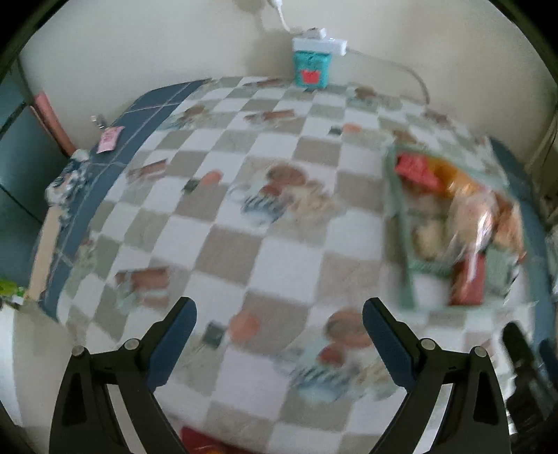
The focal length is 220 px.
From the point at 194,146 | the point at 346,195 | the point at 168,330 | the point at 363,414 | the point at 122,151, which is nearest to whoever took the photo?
the point at 168,330

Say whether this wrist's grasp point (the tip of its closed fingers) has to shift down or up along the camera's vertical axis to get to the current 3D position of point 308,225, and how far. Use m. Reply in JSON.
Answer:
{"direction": "up", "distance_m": 0.052}

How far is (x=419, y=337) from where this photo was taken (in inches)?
6.75

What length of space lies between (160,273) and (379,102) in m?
0.517

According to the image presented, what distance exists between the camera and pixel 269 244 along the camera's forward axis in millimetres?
231

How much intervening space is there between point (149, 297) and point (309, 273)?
18.4cm

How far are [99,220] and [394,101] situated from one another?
650mm

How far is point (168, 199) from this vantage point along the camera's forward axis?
0.271 m

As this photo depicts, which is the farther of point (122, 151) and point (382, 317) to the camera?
point (122, 151)

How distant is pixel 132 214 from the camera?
266 mm

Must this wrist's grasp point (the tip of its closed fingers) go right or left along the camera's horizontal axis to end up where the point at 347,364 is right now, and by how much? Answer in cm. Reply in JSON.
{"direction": "right", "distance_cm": 6.5}

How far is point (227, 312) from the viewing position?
200 millimetres

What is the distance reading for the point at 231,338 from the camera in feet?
0.615

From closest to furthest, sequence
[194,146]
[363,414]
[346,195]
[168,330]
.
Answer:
[168,330] < [363,414] < [346,195] < [194,146]

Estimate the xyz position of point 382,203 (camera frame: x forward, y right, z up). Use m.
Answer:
(0.245, 0.132, 0.046)

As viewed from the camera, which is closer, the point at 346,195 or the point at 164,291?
the point at 164,291

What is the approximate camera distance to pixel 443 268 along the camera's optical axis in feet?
0.617

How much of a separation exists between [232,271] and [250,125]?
0.261 m

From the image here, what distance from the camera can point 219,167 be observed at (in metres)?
0.289

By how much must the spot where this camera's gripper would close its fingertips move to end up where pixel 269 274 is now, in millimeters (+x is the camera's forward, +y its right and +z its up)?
(86, -9, 0)

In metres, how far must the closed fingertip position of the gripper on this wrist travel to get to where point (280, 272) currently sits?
0.085

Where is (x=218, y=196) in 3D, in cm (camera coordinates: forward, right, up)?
(26.6, -7.7, 5.7)

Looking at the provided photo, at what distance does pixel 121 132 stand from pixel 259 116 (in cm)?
38.7

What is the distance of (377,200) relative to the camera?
24.8 cm

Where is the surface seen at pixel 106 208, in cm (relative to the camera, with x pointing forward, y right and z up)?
(27.8, -29.6, 5.4)

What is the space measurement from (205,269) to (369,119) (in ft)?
1.224
